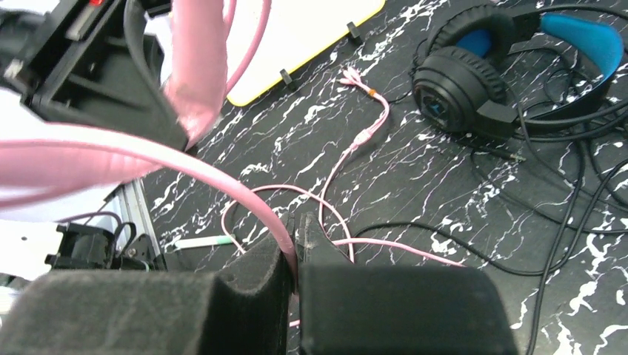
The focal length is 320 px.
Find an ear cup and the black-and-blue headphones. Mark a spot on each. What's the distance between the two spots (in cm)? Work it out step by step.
Ear cup: pixel (474, 27), depth ~ 36.0 cm
Black-and-blue headphones: pixel (458, 85), depth ~ 33.0 cm
Gap in the image plane ~ 8.1 cm
Depth gap = 36.0 - 33.0 = 3.0 cm
Straight-line distance = sqrt(gap in the image plane**2 + depth gap**2) = sqrt(8.1**2 + 3.0**2) = 8.6 cm
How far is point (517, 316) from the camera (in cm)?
27.9
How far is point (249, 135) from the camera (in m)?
0.609
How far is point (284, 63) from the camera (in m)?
0.610
